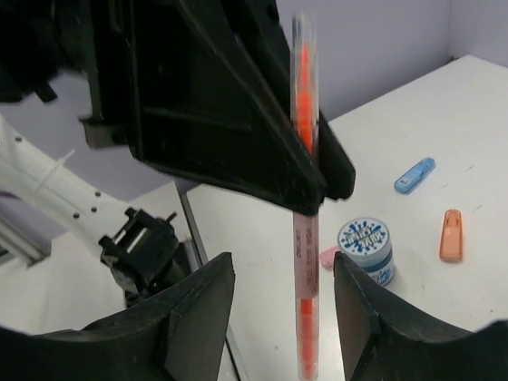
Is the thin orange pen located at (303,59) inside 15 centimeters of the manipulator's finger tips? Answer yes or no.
Yes
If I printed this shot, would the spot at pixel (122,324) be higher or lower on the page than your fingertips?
Lower
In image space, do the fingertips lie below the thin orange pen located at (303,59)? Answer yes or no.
Yes
